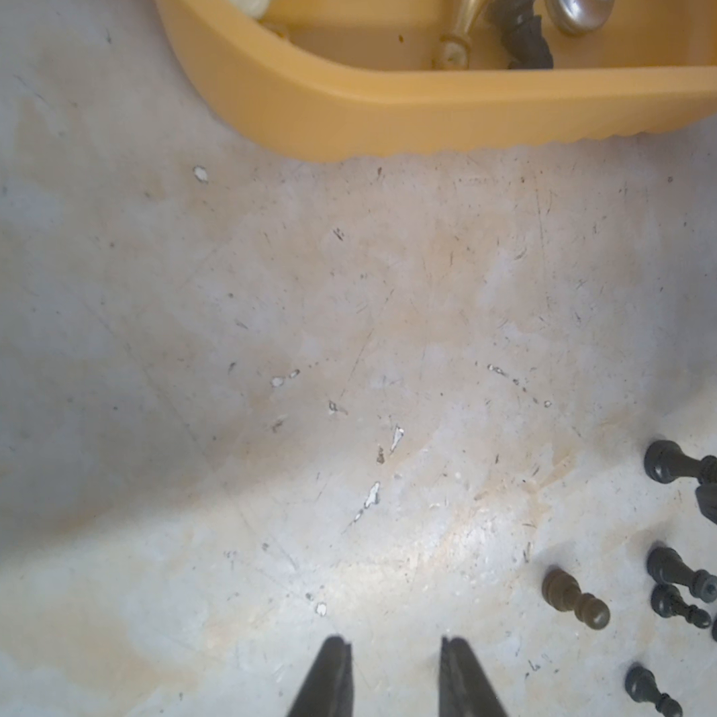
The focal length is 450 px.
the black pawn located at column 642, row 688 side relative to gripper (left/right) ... Right
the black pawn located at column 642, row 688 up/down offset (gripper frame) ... Down by 128 mm
